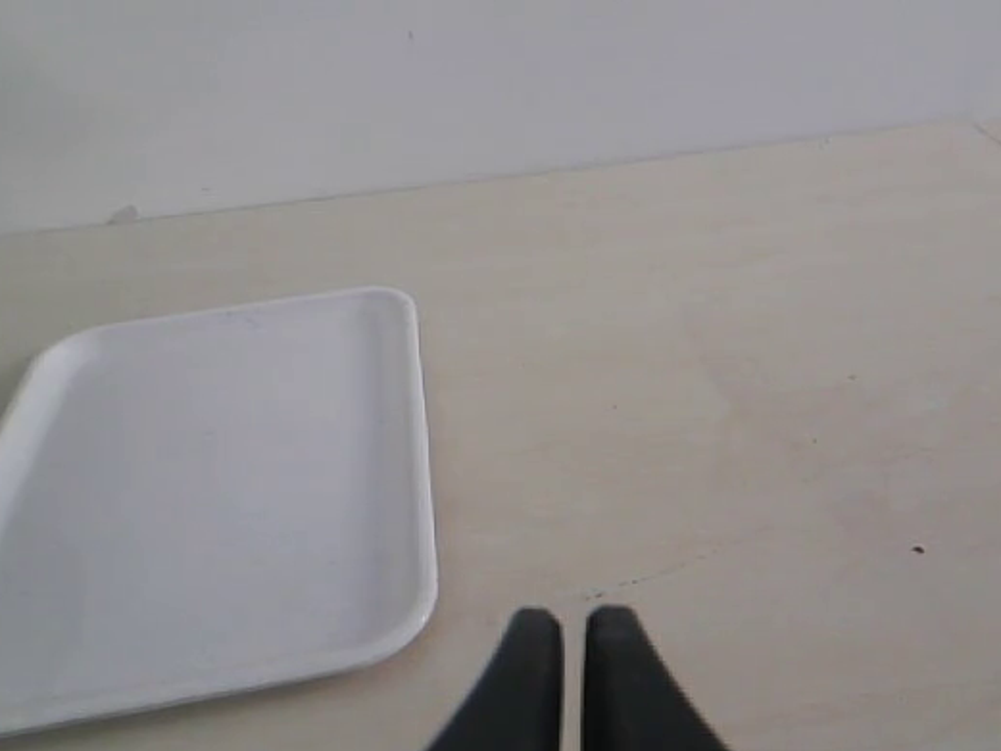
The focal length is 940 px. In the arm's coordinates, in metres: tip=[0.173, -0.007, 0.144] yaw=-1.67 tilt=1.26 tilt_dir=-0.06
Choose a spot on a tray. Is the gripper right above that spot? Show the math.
Tray: pixel (200, 502)
Where the gripper would land: below the picture
Error right in the picture ≈ -0.173 m
Error up in the picture ≈ 0.217 m
Picture right, in the arm's axes = (cos(yaw), sin(yaw)) = (cos(-1.67), sin(-1.67)) = (-0.099, -0.995)
Picture up, in the arm's axes = (-sin(yaw), cos(yaw)) = (0.995, -0.099)
Move = error right × picture right + error up × picture up = -0.173 × (-0.099, -0.995) + 0.217 × (0.995, -0.099) = (0.233, 0.151) m
Target = tip + move = (0.173, -0.007) + (0.233, 0.151) = (0.406, 0.144) m
Length of the move = √(0.233² + 0.151²) = 0.278 m
Lined up (within 0.02 m)? 0.278 ≥ 0.02, so no
